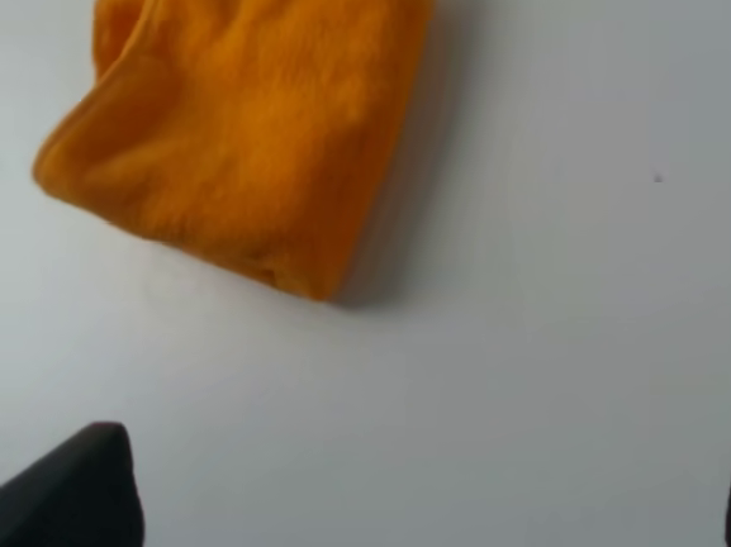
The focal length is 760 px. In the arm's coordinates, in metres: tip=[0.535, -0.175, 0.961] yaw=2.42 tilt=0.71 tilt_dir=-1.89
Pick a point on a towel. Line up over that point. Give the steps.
Towel: at (235, 129)
Spot straight below the gripper: (587, 441)
Error right in the picture ≈ -0.157 m
Error up in the picture ≈ 0.155 m
Picture right, in the arm's axes = (cos(yaw), sin(yaw)) = (cos(2.42), sin(2.42)) = (-0.751, 0.661)
Picture up, in the arm's axes = (-sin(yaw), cos(yaw)) = (-0.661, -0.751)
Move = error right × picture right + error up × picture up = -0.157 × (-0.751, 0.661) + 0.155 × (-0.661, -0.751) = (0.015, -0.220) m
Target = tip + move = (0.535, -0.175) + (0.015, -0.220) = (0.550, -0.395) m
Distance to move = √(0.015² + (-0.220)²) = 0.221 m
Lined up to begin with (within 0.02 m)? 0.221 ≥ 0.02, so no
